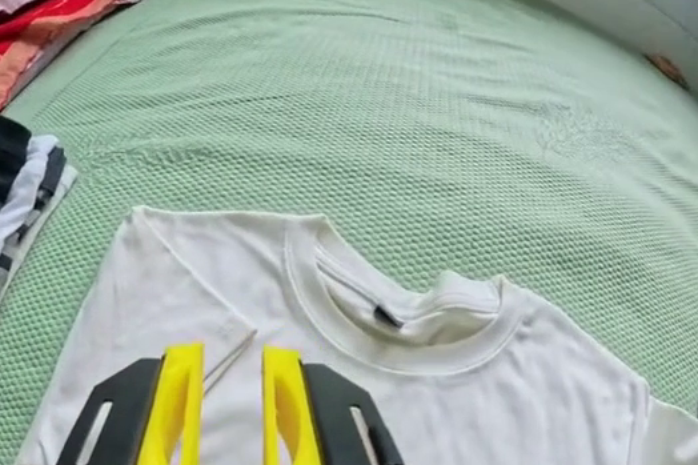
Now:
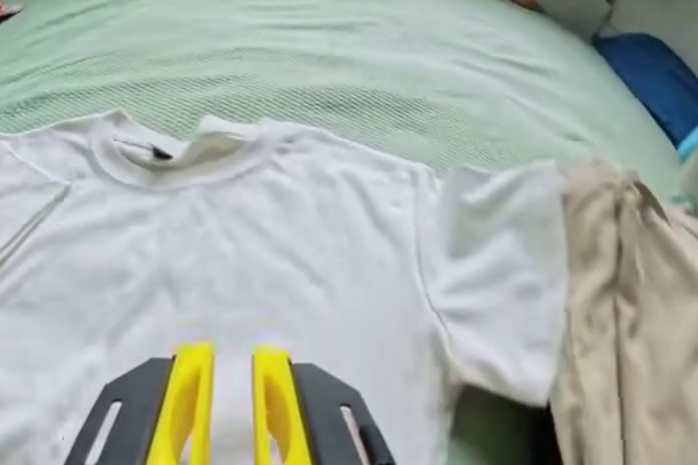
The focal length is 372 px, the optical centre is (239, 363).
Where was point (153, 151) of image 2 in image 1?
[376, 307]
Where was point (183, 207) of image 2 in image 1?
[414, 409]
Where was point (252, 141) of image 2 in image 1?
[494, 321]
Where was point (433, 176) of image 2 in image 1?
[648, 394]
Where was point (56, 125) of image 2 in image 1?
[230, 216]
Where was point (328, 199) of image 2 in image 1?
[559, 422]
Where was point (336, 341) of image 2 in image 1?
out of view
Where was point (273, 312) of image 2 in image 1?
out of view
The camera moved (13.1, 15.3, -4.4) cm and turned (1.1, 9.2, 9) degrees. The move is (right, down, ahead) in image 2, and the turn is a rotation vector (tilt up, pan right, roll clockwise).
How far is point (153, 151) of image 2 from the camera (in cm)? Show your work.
Match in image 1: (376, 307)
Lens distortion: too large to triangulate
Depth ~ 31.4 cm
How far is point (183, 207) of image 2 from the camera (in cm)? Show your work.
Match in image 1: (414, 409)
Lens distortion: too large to triangulate
Depth ~ 29.9 cm
